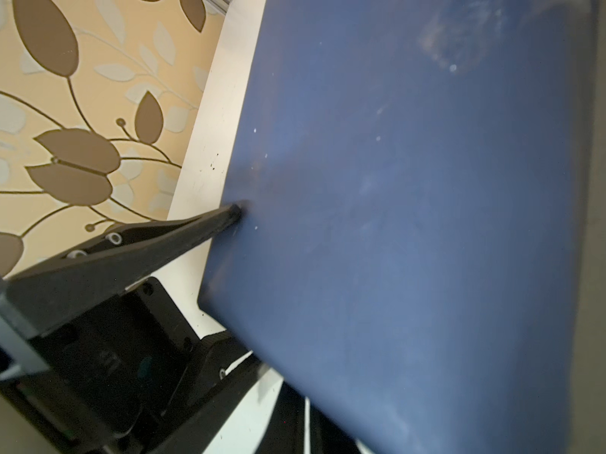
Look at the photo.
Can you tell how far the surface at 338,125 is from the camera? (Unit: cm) 7.2 cm
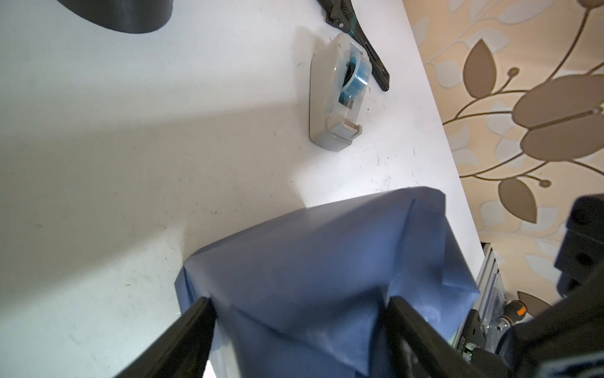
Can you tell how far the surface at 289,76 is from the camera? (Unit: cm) 24.7 cm
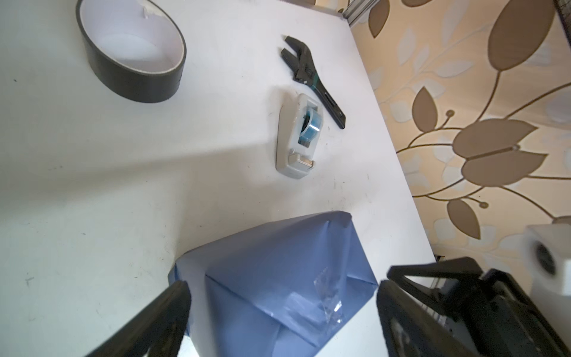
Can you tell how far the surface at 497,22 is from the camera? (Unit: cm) 40.6 cm
